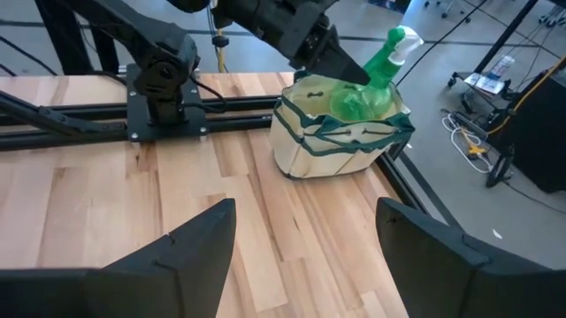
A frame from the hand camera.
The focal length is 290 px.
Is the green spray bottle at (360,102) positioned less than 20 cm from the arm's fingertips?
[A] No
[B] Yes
A
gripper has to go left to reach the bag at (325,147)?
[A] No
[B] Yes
A
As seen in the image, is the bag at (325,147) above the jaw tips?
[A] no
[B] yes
B
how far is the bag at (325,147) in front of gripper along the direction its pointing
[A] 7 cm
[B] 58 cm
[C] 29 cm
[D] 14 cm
C
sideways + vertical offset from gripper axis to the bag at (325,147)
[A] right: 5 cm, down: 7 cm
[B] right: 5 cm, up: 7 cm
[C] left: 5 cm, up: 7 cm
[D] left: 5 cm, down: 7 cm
A
